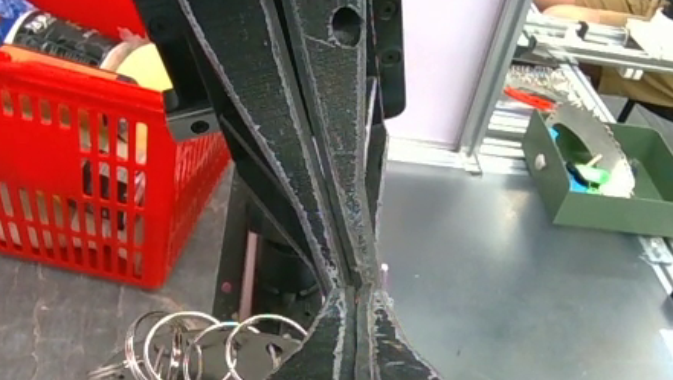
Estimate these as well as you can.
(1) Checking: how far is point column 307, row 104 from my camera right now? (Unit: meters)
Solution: Point column 307, row 104 sits about 0.164 m away.
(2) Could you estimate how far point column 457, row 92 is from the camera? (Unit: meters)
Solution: It's 0.905 m away.
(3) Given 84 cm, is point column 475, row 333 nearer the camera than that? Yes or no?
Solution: yes
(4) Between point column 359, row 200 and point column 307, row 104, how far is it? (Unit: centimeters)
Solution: Around 2.7 cm.
